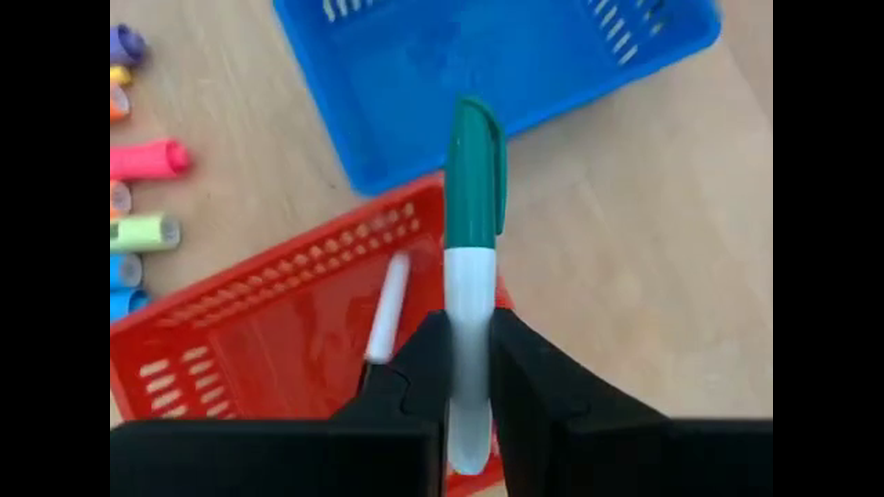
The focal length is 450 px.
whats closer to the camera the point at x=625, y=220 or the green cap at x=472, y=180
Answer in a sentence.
The green cap at x=472, y=180 is the nearer one.
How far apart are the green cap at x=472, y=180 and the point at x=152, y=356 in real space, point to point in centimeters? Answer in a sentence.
It comes to 16.2 cm.
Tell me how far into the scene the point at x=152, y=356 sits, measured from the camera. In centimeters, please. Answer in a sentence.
The depth is 17.9 cm.
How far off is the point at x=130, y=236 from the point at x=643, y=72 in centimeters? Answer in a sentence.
It's about 23.6 cm.
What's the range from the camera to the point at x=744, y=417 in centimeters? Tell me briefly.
22.2 cm, roughly.
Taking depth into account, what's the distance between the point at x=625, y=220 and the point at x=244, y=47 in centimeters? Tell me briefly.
Just about 21.4 cm.
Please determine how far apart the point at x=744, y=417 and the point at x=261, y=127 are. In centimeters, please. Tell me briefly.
27.9 cm
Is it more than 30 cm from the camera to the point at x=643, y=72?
no
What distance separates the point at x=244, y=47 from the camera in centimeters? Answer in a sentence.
The camera is 22.9 cm from the point at x=244, y=47.
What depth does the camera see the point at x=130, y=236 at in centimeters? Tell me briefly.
Looks like 20.5 cm.
